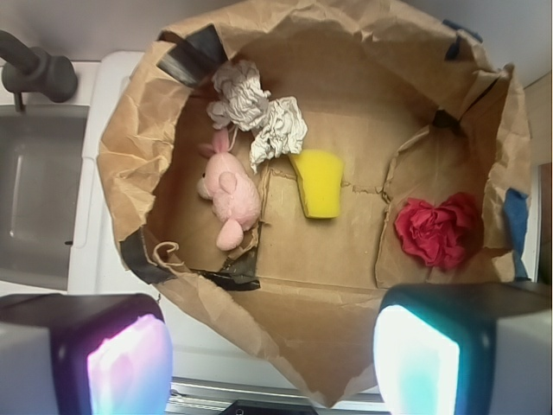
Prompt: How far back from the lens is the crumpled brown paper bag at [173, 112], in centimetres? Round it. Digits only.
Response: 16

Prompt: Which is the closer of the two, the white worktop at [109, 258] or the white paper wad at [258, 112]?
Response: white paper wad

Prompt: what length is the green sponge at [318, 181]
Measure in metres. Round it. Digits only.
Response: 0.05

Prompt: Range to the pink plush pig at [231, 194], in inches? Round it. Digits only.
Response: 8

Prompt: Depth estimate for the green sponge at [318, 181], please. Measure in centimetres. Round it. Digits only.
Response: 22

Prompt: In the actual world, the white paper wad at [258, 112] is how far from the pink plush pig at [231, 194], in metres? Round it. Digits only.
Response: 0.06

